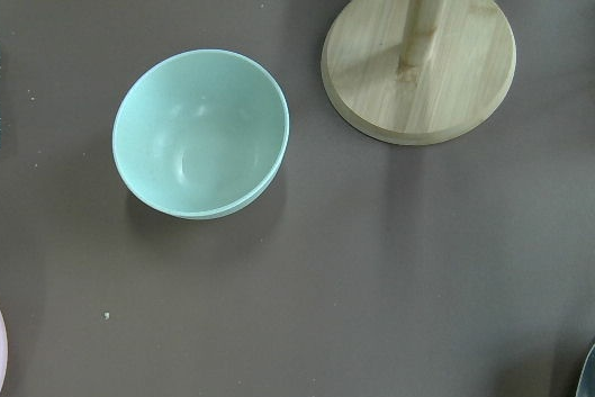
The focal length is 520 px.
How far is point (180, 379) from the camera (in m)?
0.405
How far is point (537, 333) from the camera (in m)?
0.368
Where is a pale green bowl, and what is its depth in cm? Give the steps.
Location: (201, 128)
Endpoints: (162, 210), (240, 55)
Size in pixels = sqrt((240 - 162)^2 + (210 - 55)^2) = 174 px
Physical size ≈ 13.2 cm
Distance = focal length * physical size / size in pixels = 520 * 13.2 / 174 = 39.4 cm
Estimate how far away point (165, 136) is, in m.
0.431
